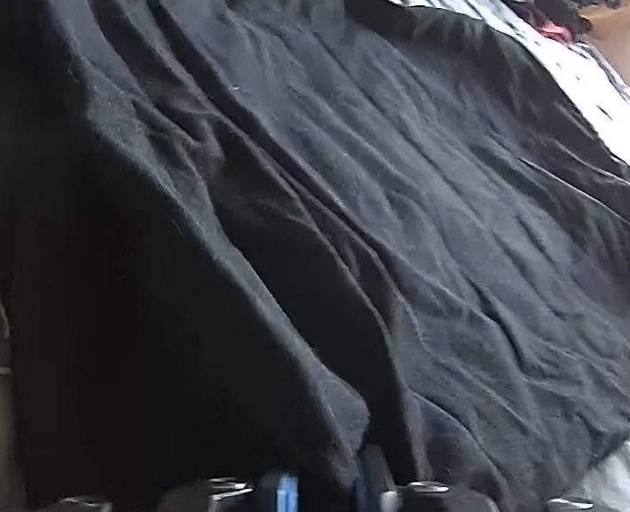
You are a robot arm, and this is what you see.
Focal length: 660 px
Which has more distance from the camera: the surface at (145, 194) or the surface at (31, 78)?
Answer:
the surface at (31, 78)
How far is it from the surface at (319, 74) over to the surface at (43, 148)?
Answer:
201 millimetres
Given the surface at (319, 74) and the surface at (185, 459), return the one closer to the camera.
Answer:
the surface at (185, 459)
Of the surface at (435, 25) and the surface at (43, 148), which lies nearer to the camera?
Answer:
the surface at (43, 148)
